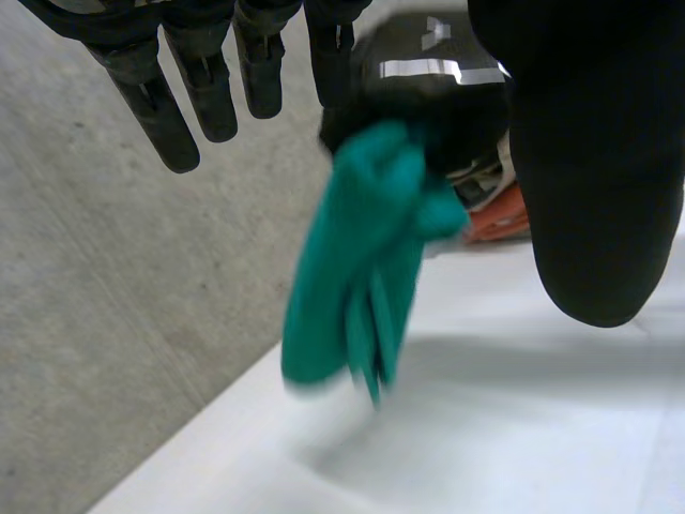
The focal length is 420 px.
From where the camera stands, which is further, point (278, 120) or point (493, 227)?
point (278, 120)

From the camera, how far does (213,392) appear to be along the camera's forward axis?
0.64 metres

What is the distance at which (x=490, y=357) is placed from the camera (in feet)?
1.36

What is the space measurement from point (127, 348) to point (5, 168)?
10.45 inches

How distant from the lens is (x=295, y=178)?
765 millimetres

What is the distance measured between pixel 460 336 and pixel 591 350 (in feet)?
0.45

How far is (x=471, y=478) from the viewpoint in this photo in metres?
0.31

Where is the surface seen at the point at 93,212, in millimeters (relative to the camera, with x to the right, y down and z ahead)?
(-333, -64, 555)

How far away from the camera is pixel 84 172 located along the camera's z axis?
1.810ft

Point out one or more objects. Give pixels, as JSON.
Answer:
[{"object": "teal cloth", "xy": [363, 267]}]

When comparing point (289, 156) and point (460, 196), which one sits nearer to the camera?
point (460, 196)

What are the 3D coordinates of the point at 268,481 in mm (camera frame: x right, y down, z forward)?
(-74, 216, 409)

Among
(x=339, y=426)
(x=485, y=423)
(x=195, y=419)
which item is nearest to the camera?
(x=485, y=423)

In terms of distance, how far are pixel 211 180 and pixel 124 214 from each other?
0.461ft

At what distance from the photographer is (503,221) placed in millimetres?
594

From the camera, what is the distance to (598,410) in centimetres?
30.9

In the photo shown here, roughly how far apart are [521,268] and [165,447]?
53.9 centimetres

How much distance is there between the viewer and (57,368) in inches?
20.38
